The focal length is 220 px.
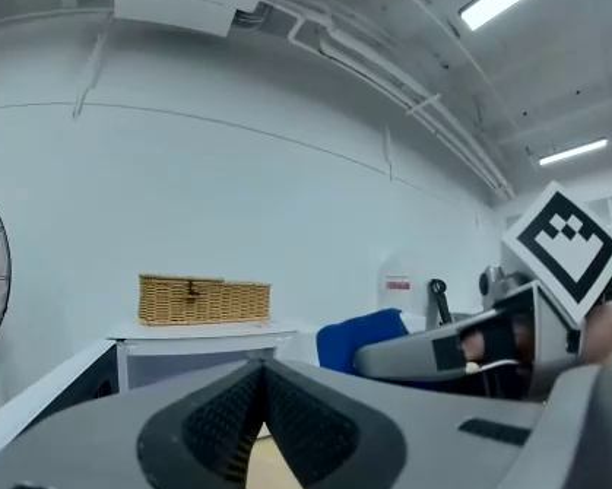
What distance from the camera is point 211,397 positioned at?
0.064 m

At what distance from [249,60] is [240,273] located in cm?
180.8

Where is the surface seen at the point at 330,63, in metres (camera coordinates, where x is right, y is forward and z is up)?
(0.348, 2.054, 1.962)

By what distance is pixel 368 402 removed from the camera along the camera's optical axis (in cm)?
6.8

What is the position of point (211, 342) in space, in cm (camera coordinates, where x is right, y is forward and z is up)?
(-15.9, 33.7, -17.1)

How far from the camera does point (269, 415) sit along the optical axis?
0.092 m

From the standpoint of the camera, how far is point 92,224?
2.761 ft

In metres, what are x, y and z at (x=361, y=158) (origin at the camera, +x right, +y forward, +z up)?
(0.531, 2.006, 0.796)

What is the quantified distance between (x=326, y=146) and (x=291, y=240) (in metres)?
0.902

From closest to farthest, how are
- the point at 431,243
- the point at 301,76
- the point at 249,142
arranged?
the point at 249,142
the point at 301,76
the point at 431,243

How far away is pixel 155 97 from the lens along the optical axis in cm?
111.7

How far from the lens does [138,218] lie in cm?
98.4

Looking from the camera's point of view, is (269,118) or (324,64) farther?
(324,64)

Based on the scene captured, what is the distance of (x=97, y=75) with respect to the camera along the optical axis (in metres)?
0.892

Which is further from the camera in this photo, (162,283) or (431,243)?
(431,243)

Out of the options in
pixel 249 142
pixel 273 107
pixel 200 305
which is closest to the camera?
pixel 200 305

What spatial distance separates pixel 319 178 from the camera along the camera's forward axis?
1.691 meters

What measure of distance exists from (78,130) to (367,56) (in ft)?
7.096

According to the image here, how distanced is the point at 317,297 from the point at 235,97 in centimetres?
160.4

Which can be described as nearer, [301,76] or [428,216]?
[301,76]

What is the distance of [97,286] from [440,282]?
9.691 ft

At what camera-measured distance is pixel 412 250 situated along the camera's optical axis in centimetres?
219.3

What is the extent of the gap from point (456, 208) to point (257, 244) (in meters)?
3.022
